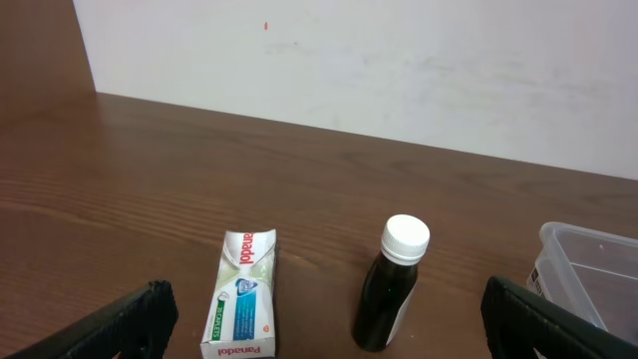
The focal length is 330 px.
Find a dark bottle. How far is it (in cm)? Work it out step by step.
Location: (394, 289)
Edge pixels: (367, 275), (413, 292)
Size in pixels = √((413 - 367)² + (292 - 275)²) = 49 px
Real size ≈ 3.4 cm
Depth = focal length · real size / size in pixels = 330 · 3.4 / 49 = 22.9 cm
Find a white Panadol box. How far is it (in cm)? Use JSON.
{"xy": [239, 294], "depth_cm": 25.2}
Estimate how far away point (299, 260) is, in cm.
33.5
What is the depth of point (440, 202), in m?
0.46
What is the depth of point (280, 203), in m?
0.42
